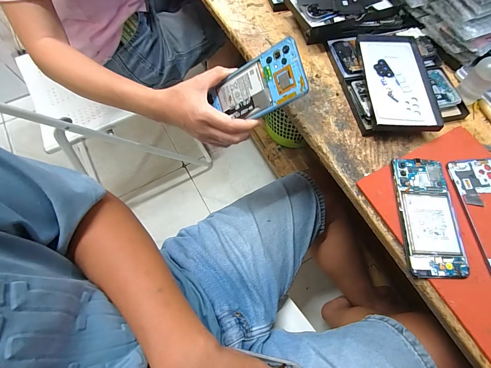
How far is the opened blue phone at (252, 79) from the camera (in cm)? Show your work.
Opposite edges: (209, 103), (297, 47)
Real size across the view ≈ 14.0 cm
Size in the image = √((297 − 209)² + (103 − 47)²) = 104 px
Focal length ≈ 270 px
Depth = focal length × real size ÷ size in the image = 270 × 14.0 ÷ 104 = 36.3 cm
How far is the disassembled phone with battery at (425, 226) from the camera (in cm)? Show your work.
Opposite edges: (411, 159), (441, 279)
Real size across the view ≈ 15.7 cm
Size in the image = √((441 − 411)² + (279 − 159)²) = 124 px
Depth = focal length × real size ÷ size in the image = 270 × 15.7 ÷ 124 = 34.2 cm
